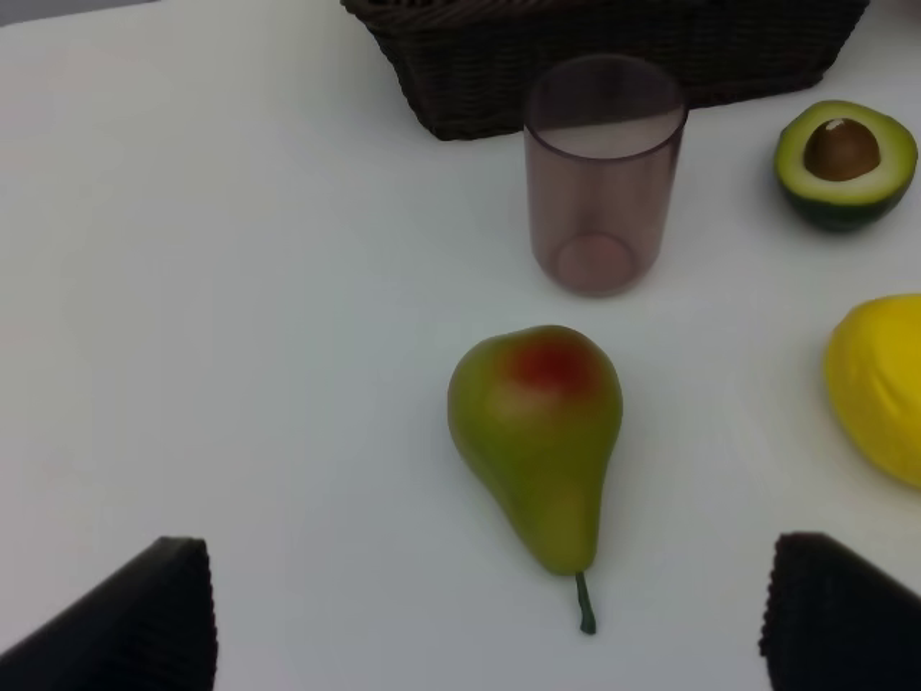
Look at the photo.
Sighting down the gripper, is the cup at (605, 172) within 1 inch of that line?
no
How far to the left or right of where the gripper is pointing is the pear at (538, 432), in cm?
From here, 2.4 centimetres to the right.
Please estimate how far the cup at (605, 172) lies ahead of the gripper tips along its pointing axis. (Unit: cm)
About 25.1 centimetres along the axis.
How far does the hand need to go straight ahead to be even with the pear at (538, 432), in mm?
192 millimetres along the approach axis.
